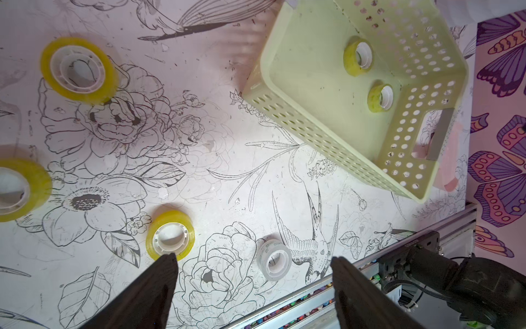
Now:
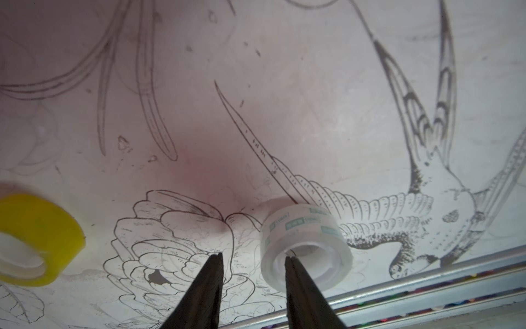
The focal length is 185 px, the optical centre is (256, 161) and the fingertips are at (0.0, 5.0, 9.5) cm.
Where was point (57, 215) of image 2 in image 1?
[192, 225]
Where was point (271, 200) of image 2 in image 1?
[274, 234]
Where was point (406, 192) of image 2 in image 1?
[311, 239]
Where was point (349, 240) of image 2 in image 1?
[294, 259]
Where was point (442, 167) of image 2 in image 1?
[319, 231]
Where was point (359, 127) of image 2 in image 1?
[302, 213]
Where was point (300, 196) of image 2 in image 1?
[283, 234]
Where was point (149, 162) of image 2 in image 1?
[242, 210]
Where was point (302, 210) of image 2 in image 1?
[281, 241]
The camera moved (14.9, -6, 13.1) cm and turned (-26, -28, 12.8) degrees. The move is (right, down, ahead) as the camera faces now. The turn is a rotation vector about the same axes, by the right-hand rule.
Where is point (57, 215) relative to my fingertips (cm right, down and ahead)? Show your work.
Match in image 1: (192, 225)
Lens distortion: small
With the camera's turn undone = (192, 225) rotated by (26, 28, -12.8) degrees = (292, 139)
Disparity in x = 292 − 57 = 235 px
Pixels from centre = 292 − 256 = 36 px
Depth = (focal length × move right − pixels from centre × move ahead) / disparity = (185 × 14.9 − 36 × 13.1) / 235 = (2756.5 − 471.6) / 235 = 2284.9 / 235 = 9.7 cm
Right of the camera ≈ -10.6 cm
Down from the camera ≈ 2.7 cm
From the fingertips = (right, down, depth) − fingertips = (-10.6, 2.7, 9.7) − (0.0, 5.0, 9.5) = (-10.6, -2.3, 0.2) cm
Between the fingers? no
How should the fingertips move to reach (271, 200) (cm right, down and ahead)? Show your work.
Match in image 1: (274, 234)
Lens distortion: small
With the camera's turn undone = (274, 234) rotated by (26, 28, -12.8) degrees = (383, 133)
Disparity in x = 383 − 271 = 112 px
Pixels from centre = 383 − 256 = 127 px
Depth = (focal length × move right − pixels from centre × move ahead) / disparity = (185 × 14.9 − 127 × 13.1) / 112 = (2756.5 − 1663.7) / 112 = 1092.8 / 112 = 9.8 cm
Right of the camera ≈ 0.8 cm
Down from the camera ≈ 1.9 cm
From the fingertips = (right, down, depth) − fingertips = (0.8, 1.9, 9.8) − (0.0, 5.0, 9.5) = (0.8, -3.1, 0.3) cm
Between the fingers? no
